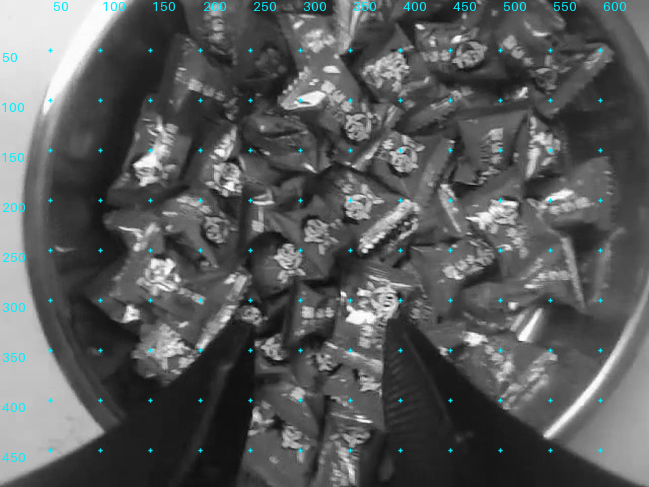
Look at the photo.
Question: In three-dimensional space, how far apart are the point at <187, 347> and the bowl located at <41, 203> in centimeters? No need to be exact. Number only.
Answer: 7

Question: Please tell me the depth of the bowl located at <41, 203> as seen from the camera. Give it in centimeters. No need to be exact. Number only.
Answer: 17

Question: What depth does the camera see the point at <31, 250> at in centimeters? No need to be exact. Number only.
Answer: 17

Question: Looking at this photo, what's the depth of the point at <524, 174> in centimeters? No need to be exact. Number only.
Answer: 20

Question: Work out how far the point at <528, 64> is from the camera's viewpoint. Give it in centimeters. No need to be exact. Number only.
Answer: 19

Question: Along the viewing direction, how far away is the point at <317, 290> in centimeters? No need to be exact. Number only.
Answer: 20

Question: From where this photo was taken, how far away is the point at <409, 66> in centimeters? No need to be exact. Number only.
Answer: 19

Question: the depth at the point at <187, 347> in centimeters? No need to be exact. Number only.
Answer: 18

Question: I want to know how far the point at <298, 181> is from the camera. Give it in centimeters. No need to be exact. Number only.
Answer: 20

